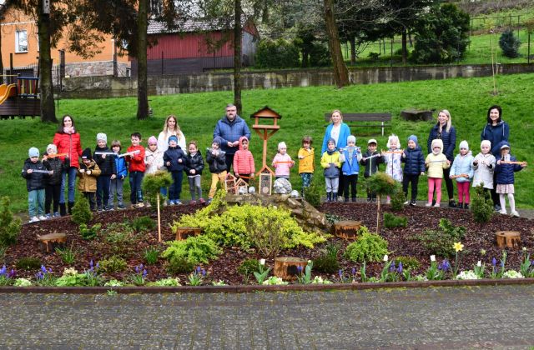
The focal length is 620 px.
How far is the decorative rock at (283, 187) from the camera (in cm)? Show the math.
Edge pixels: (273, 186), (291, 186)
True span ≈ 33.6 cm
Span in pixels = 291 − 273 = 18 px
Distance from the camera = focal length × true span / span in pixels = 620 × 33.6 / 18 = 1157.3 cm
